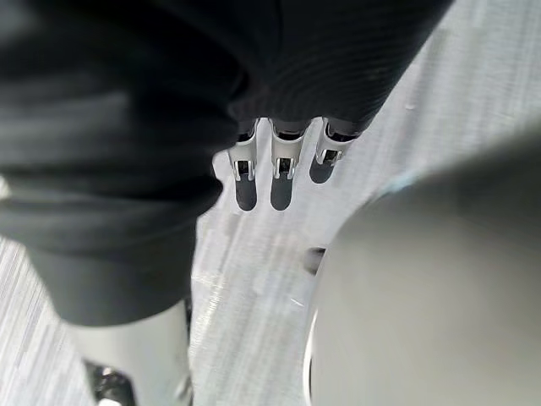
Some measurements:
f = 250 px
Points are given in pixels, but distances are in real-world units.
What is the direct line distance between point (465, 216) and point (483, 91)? ~22 inches
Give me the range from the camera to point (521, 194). ~5 inches
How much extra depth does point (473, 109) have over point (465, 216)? ~15 inches
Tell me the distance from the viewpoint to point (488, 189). ~5 inches
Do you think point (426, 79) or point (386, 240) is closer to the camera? point (386, 240)
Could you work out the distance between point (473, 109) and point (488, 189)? ~20 inches
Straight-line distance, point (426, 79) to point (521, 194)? ~22 inches
